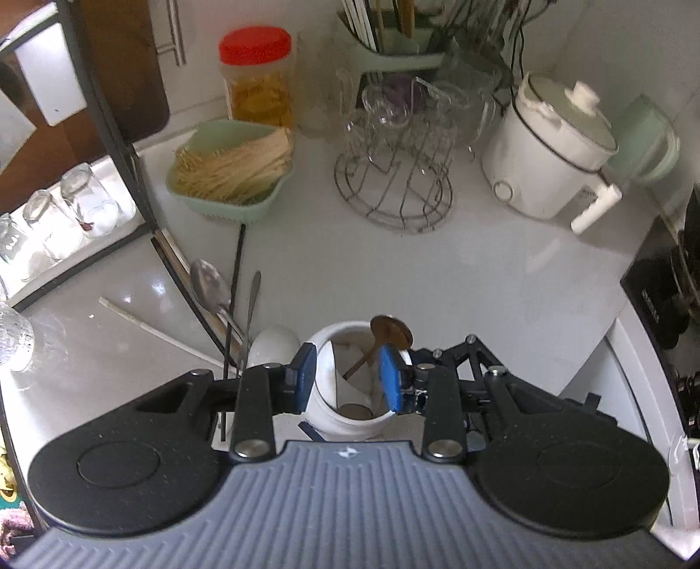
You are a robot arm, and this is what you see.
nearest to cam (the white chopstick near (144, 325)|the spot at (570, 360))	The white chopstick near (144, 325)
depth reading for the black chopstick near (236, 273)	34.9 centimetres
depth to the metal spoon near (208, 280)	30.6 centimetres
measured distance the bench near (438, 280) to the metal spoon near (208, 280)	26.0 centimetres
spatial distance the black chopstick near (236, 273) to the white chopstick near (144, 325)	12.1 centimetres
